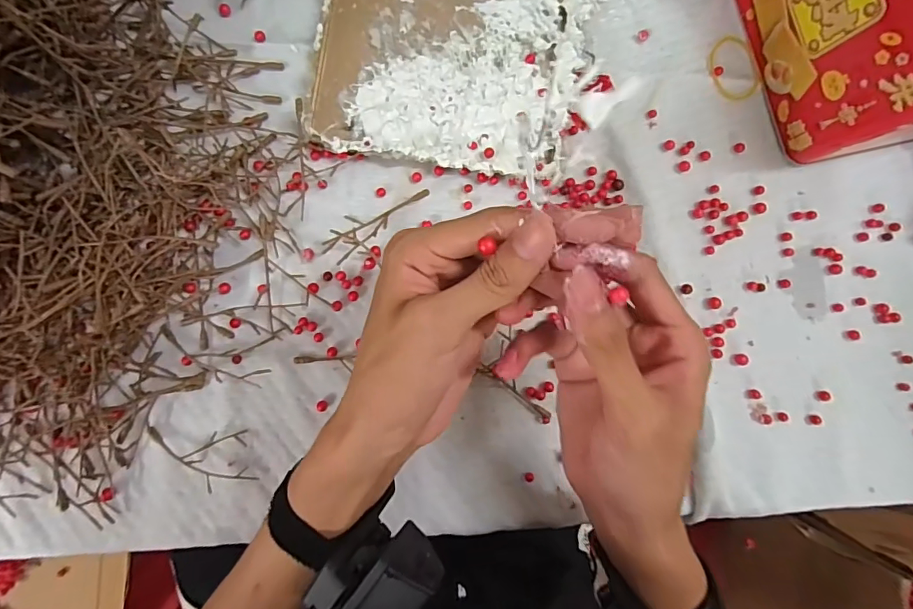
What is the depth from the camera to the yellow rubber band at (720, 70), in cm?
37.3
